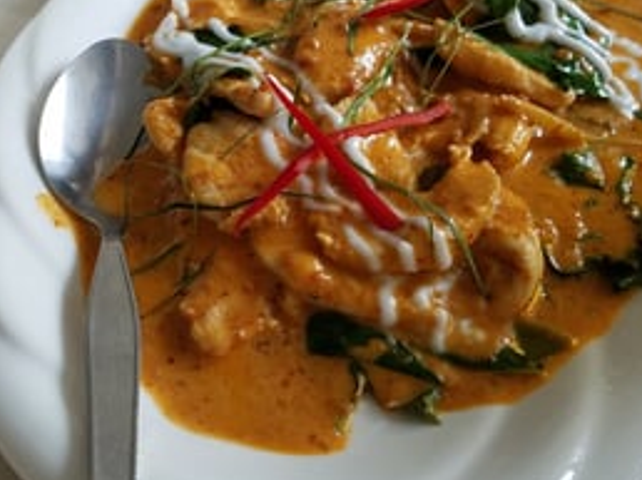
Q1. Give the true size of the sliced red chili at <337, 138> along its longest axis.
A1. 6.6 centimeters

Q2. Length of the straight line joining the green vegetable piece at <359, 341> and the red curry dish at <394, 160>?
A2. 5.6 centimeters

